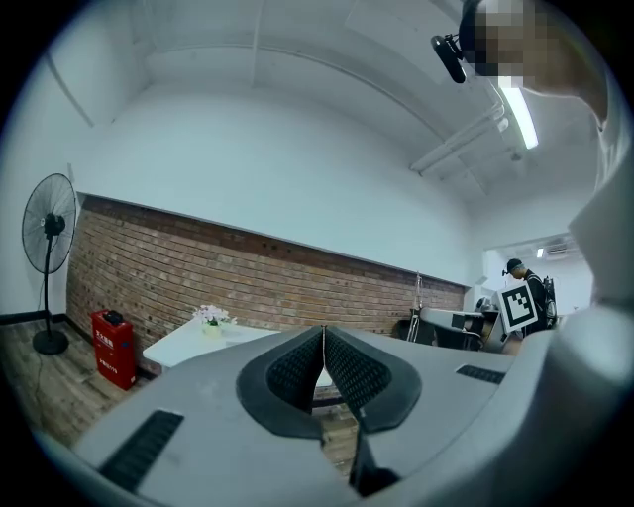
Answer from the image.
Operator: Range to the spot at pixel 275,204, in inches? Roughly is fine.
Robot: 40 in
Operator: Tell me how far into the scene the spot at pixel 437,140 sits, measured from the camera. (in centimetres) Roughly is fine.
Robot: 139 cm
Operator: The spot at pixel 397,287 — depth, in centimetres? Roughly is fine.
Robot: 145 cm
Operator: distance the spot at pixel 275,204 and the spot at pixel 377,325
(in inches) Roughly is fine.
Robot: 55 in
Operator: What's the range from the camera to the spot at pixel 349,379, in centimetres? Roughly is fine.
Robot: 7 cm
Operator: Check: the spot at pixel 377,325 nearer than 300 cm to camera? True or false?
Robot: True
